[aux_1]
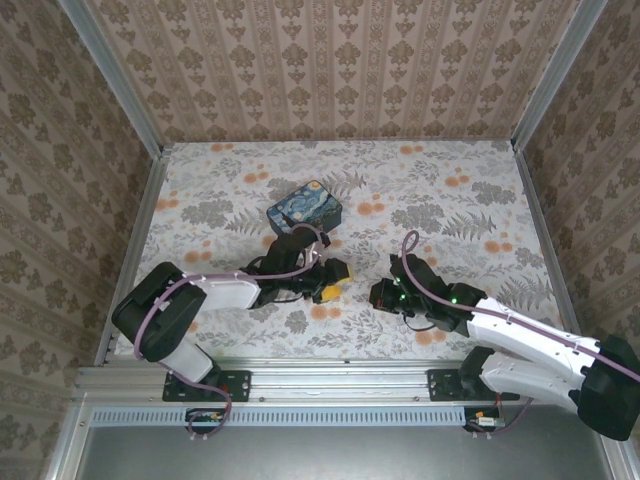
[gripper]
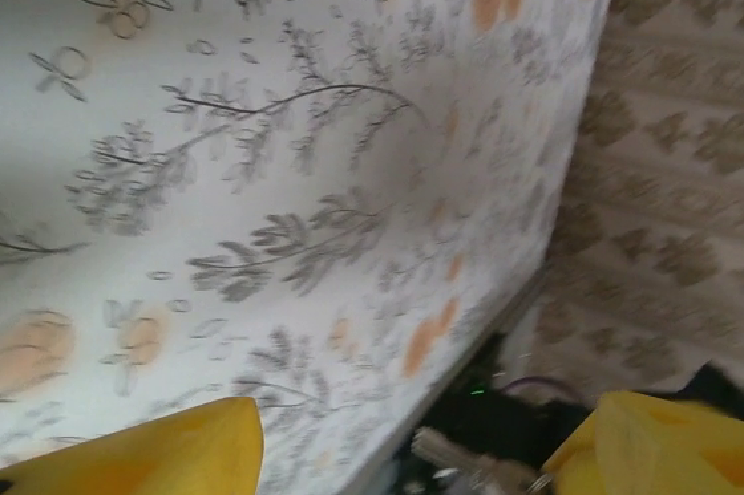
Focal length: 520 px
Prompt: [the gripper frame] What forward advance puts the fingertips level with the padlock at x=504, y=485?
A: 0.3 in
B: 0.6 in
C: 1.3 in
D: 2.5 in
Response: C

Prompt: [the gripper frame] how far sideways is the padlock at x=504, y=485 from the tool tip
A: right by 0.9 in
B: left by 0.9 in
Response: A

